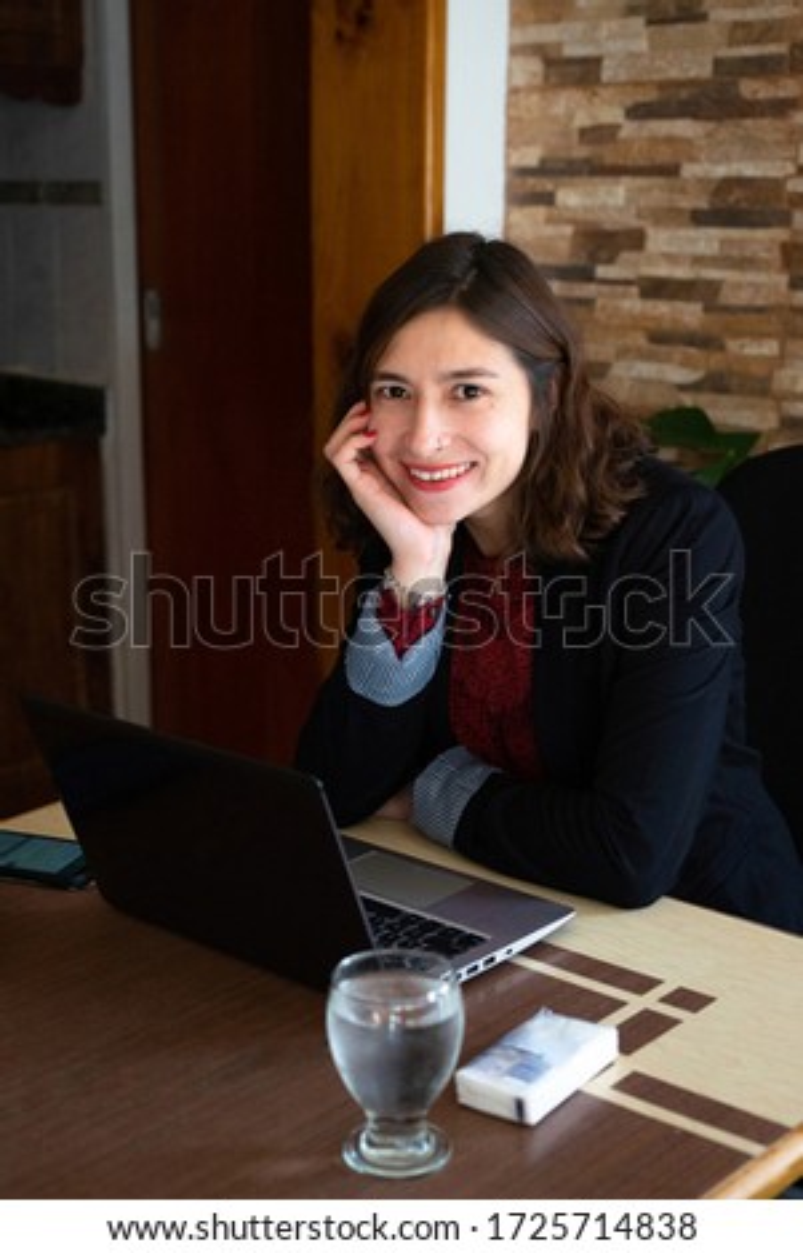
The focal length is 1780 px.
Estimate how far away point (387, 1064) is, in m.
1.042
